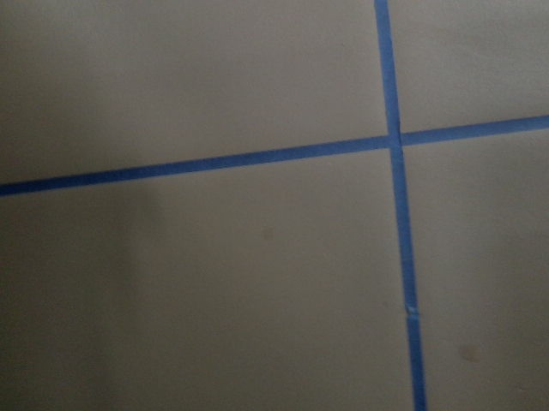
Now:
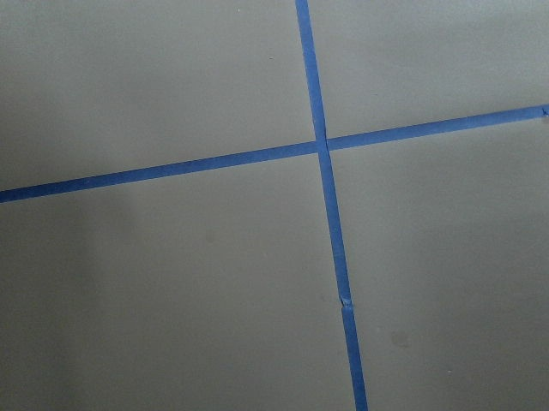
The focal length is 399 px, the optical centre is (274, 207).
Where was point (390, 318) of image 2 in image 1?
[459, 330]
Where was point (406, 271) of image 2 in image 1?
[479, 281]
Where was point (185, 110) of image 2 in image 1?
[247, 97]
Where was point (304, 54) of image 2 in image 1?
[379, 40]
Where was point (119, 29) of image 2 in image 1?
[180, 9]
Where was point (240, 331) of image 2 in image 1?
[296, 335]
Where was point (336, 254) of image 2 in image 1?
[404, 259]
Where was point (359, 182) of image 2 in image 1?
[433, 182]
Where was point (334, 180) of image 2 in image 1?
[406, 178]
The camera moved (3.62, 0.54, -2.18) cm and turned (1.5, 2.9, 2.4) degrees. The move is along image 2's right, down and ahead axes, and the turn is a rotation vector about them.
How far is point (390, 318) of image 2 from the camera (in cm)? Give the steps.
Match in image 1: (459, 330)
Lens distortion: small
Without the rotation = (459, 330) rotated by (-1.5, -2.9, -2.4) degrees = (441, 331)
Parallax in x = 441 - 390 = 51 px
Pixels from centre = 441 - 274 = 167 px
Depth = (focal length * move right - pixels from centre * move ahead) / parallax = (399 * 3.62 - 167 * (-2.18)) / 51 = (1444.38 - (-364.06)) / 51 = 1808.44 / 51 = 35.5 cm
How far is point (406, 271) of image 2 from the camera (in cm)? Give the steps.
Match in image 1: (479, 281)
Lens distortion: small
Without the rotation = (479, 281) rotated by (-1.5, -2.9, -2.4) degrees = (458, 282)
Parallax in x = 458 - 406 = 52 px
Pixels from centre = 458 - 274 = 184 px
Depth = (focal length * move right - pixels from centre * move ahead) / parallax = (399 * 3.62 - 184 * (-2.18)) / 52 = (1444.38 - (-401.12)) / 52 = 1845.5 / 52 = 35.5 cm
